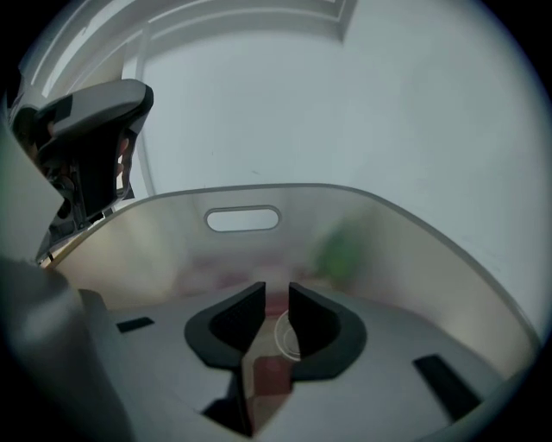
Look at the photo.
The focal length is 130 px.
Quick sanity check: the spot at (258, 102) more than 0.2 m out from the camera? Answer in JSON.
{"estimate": true}
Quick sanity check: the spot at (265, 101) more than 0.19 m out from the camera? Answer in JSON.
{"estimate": true}
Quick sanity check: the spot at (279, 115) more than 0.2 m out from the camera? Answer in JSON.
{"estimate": true}
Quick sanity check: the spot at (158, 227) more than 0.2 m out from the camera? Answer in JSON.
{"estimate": false}
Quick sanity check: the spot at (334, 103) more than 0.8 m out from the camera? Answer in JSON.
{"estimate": false}
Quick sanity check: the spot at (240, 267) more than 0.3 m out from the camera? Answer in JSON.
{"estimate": false}
